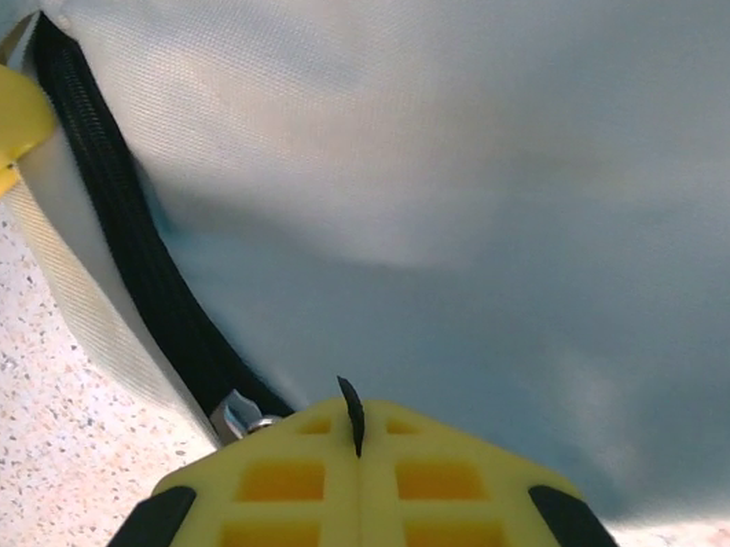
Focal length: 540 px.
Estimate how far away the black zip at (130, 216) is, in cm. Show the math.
True size ≈ 12.8 cm
Edges: (31, 47), (232, 390)
Size in pixels = √((232 − 31)² + (390 − 47)²) = 398 px
Distance = focal length × true size ÷ size in pixels = 540 × 12.8 ÷ 398 = 17.4 cm
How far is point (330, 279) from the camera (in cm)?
17.5
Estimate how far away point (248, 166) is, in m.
0.170
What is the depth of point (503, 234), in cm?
15.8
